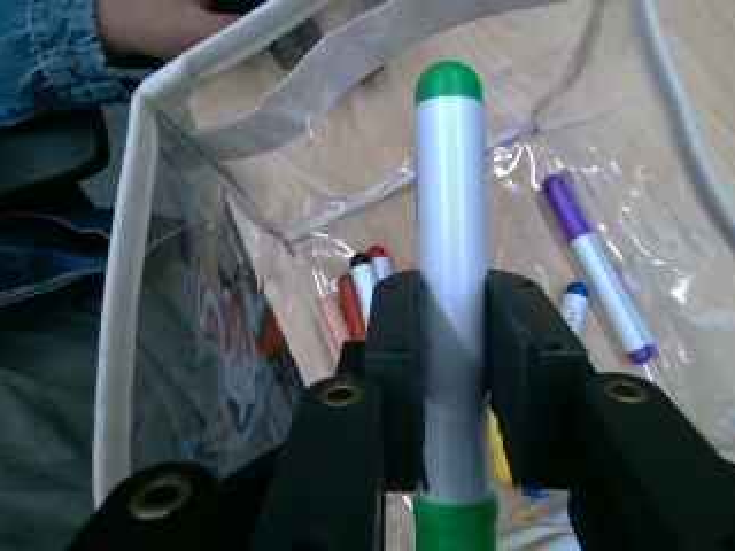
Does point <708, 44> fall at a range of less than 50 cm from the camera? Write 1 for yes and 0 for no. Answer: 1
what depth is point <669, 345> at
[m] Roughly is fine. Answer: about 0.31 m
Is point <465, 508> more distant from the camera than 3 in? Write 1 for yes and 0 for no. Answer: 1
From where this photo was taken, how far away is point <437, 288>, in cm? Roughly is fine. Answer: about 11 cm
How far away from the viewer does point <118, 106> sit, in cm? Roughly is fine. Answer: about 40 cm
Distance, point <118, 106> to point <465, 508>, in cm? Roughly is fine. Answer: about 41 cm
